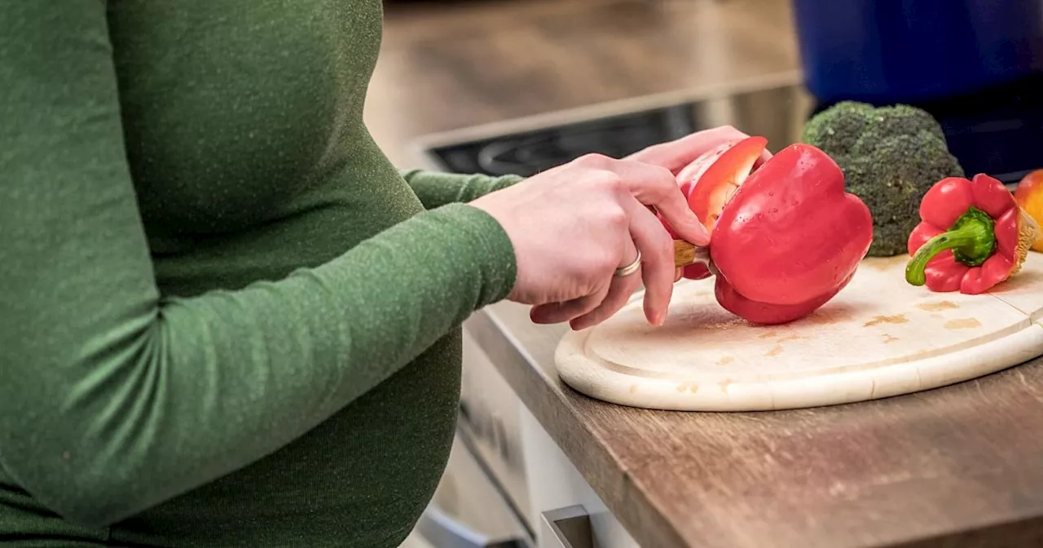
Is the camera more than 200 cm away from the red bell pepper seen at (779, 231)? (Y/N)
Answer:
N.
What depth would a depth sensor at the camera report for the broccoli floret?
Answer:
120.5 cm.
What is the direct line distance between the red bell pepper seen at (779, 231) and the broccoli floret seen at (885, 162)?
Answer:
14.2 cm.
